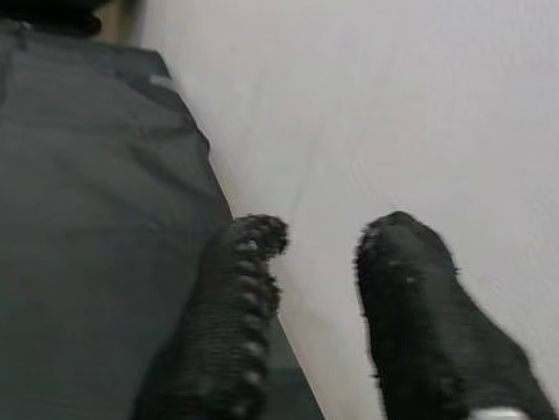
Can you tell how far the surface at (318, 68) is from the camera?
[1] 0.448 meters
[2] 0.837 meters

[1] 0.448 meters

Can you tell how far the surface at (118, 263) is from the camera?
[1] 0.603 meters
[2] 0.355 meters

[2] 0.355 meters

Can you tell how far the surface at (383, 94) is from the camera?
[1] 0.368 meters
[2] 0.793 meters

[1] 0.368 meters

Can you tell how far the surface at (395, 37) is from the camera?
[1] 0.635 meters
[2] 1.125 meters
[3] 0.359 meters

[3] 0.359 meters

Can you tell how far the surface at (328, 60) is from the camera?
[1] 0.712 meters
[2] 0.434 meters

[2] 0.434 meters

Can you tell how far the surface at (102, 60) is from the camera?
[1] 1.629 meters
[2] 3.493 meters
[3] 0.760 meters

[3] 0.760 meters

